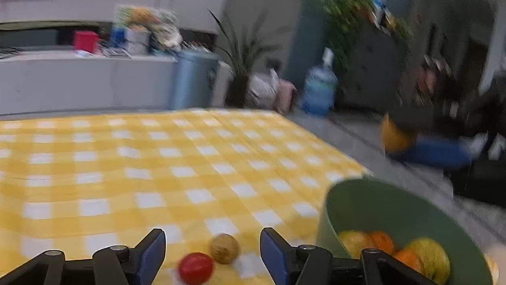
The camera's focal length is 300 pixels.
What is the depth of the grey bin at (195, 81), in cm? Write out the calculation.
Real span: about 22.2 cm
Edges: (174, 76), (214, 82)
Span in pixels = sqrt((214 - 174)^2 + (82 - 76)^2) = 40 px
Distance from the camera = focal length * real span / span in pixels = 300 * 22.2 / 40 = 166.5 cm
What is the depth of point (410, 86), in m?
3.56
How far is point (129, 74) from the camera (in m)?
1.59
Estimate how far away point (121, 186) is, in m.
0.34
